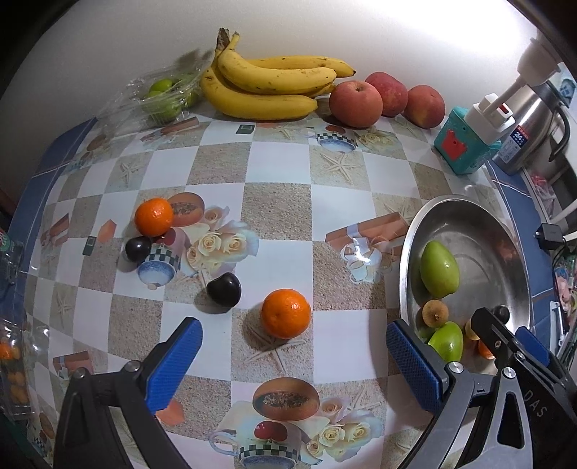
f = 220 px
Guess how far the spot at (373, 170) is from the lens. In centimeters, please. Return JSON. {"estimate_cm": 23.3}
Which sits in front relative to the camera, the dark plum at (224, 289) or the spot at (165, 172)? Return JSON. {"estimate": "dark plum at (224, 289)"}
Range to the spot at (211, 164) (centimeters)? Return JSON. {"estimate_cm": 22.3}
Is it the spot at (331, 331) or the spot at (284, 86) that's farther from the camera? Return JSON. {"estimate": "spot at (284, 86)"}
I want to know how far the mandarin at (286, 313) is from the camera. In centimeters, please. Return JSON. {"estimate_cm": 14.6}
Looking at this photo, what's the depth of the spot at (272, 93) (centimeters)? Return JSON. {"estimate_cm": 22.8}
